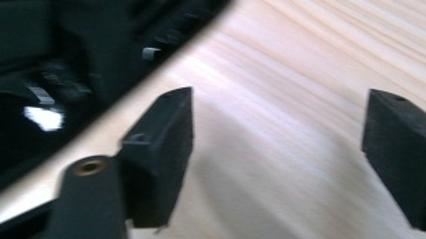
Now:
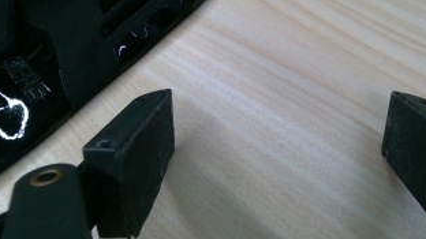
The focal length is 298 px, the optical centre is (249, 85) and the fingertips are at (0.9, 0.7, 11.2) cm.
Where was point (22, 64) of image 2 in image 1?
[56, 66]
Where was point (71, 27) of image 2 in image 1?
[100, 33]
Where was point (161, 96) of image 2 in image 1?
[183, 93]
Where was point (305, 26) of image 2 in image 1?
[319, 37]
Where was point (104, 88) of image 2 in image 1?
[131, 89]
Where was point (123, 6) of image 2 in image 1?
[149, 13]
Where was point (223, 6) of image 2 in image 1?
[243, 16]
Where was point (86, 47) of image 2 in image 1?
[114, 51]
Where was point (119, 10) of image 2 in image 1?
[146, 16]
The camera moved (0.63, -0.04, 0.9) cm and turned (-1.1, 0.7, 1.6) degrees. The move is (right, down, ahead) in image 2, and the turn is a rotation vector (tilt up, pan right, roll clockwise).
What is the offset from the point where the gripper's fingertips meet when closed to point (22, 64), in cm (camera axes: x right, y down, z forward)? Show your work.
Same point in image 1: (56, 66)
Lens distortion: small
With the camera's turn undone = (56, 66) rotated by (1.1, -0.7, -1.6) degrees = (50, 66)
Parallax in x = 50 - 22 = 28 px
Pixels from centre = 50 - 249 = -199 px
Depth = (focal length * move right - pixels from centre * move ahead) / parallax = (298 * 0.63 - (-199) * 0.9) / 28 = (187.74 - (-179.1)) / 28 = 366.84 / 28 = 13.1 cm
Right of the camera = (x - centre x) * depth / focal length = (22 - 249) * 13.1 / 298 = -10.0 cm
Down from the camera = (y - centre y) * depth / focal length = (64 - 85) * 13.1 / 298 = -0.9 cm
Offset = (right, down, depth) - fingertips = (-10.0, -0.9, 13.1) - (0.9, 0.7, 11.2) = (-10.9, -1.6, 1.9) cm
Between the fingers? no
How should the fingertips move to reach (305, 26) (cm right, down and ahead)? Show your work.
Same point in image 1: (319, 37)
Lens distortion: small
With the camera's turn undone = (319, 37) rotated by (1.1, -0.7, -1.6) degrees = (314, 29)
Parallax in x = 314 - 305 = 9 px, too small to triangulate
Depth ~ 13.2 cm
Right of the camera = (x - centre x) * depth / focal length = (305 - 249) * 13.2 / 298 = 2.5 cm
Down from the camera = (y - centre y) * depth / focal length = (26 - 85) * 13.2 / 298 = -2.6 cm
Offset = (right, down, depth) - fingertips = (2.5, -2.6, 13.2) - (0.9, 0.7, 11.2) = (1.6, -3.3, 2.0) cm
Between the fingers? no
